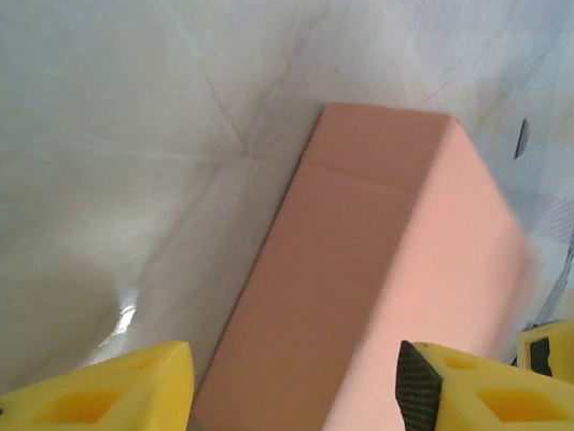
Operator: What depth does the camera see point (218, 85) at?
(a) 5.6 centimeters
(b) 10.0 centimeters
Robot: (b) 10.0 centimeters
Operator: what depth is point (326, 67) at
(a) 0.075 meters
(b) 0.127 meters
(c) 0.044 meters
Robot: (b) 0.127 meters
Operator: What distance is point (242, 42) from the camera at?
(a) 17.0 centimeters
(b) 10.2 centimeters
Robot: (b) 10.2 centimeters
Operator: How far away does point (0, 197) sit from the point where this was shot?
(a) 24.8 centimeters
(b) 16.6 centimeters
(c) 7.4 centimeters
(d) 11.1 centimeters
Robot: (c) 7.4 centimeters
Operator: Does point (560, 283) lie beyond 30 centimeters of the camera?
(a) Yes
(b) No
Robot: (a) Yes
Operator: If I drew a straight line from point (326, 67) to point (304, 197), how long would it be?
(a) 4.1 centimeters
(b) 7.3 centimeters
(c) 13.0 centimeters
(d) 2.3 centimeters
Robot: (a) 4.1 centimeters
